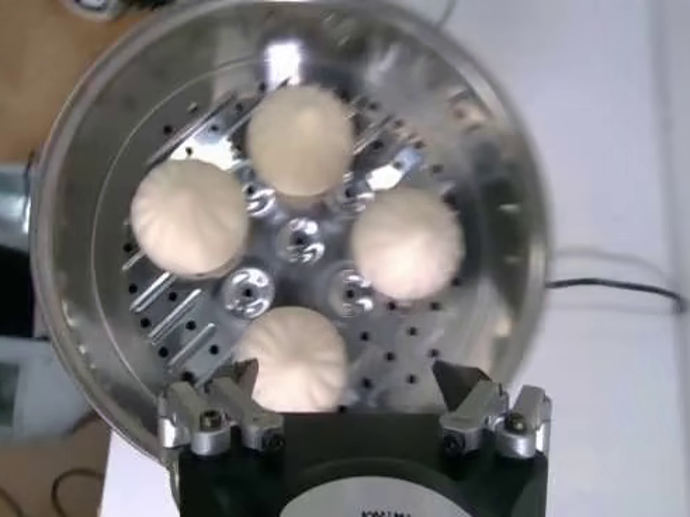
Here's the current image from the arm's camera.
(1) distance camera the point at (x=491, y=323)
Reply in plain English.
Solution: Its depth is about 32.0 cm.
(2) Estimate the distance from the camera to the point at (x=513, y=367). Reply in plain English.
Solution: About 26.3 cm.
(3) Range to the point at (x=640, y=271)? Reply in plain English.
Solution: It's 52.5 cm away.
